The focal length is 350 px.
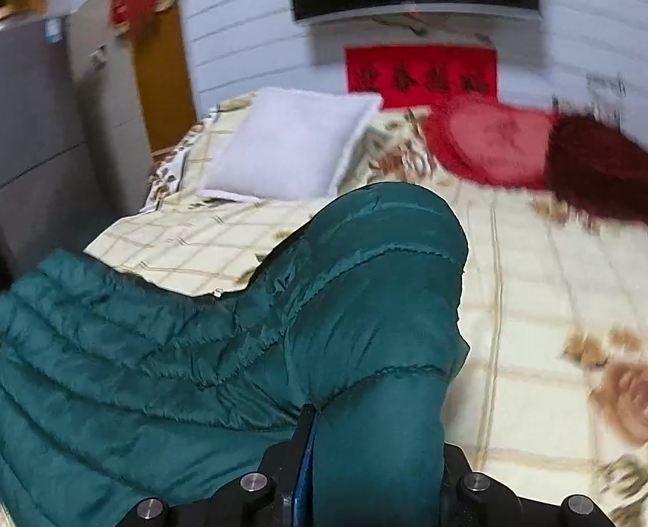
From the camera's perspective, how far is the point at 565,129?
79.7 centimetres

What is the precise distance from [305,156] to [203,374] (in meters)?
0.70

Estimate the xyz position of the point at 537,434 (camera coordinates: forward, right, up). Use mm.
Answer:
(219, 172, -132)

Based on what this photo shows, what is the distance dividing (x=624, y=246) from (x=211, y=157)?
3.625 ft

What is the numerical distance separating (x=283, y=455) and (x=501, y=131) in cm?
102.4

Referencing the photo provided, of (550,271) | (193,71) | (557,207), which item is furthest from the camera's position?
(193,71)

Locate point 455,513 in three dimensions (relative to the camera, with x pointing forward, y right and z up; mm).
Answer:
(60, 29, -56)

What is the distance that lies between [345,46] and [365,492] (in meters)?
1.22

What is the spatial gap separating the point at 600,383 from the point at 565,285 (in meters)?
0.17

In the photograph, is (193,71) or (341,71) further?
(193,71)

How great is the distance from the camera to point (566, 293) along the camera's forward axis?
0.37m

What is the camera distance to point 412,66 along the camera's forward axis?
0.97 metres

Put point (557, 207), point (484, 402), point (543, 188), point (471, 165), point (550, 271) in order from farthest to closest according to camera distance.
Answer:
point (471, 165)
point (543, 188)
point (557, 207)
point (550, 271)
point (484, 402)

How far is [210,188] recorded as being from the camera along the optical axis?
91.8 cm

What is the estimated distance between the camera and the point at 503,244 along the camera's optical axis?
49.7 centimetres

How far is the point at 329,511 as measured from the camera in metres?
0.07

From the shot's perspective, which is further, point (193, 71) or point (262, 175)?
point (193, 71)

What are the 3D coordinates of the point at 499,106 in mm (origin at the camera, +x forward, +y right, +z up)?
(880, 500, 494)

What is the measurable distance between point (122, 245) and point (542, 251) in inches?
33.85

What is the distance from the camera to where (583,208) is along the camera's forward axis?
69.2 centimetres

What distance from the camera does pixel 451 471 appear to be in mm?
73

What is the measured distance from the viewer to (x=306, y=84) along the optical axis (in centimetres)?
111.3
